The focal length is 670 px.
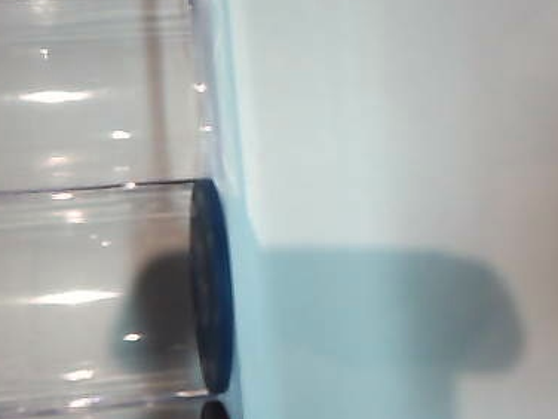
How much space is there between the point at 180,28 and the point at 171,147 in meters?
0.03

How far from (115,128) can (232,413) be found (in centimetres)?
6.5

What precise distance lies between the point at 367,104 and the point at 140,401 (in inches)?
3.18

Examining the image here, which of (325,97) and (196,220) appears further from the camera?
(325,97)

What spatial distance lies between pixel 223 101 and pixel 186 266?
0.121ft

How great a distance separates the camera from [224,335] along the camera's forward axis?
4.21 inches

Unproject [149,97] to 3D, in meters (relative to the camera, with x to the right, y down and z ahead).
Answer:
(-0.028, -0.024, 0.146)

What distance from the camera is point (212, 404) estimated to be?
13.6 cm

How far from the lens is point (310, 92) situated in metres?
0.15

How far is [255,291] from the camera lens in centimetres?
14.2

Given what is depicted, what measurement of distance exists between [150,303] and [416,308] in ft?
0.19

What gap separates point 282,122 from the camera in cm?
14.9

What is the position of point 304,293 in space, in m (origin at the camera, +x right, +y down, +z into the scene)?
(0.006, 0.018, 0.143)

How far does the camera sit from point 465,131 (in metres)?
0.15

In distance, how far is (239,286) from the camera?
142 millimetres

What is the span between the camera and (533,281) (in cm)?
14.9

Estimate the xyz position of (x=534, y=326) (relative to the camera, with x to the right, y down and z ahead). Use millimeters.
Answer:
(55, 25, 148)

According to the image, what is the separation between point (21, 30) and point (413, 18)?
8.7 cm

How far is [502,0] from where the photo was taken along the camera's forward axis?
0.16 m

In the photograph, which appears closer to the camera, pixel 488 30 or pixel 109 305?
pixel 109 305
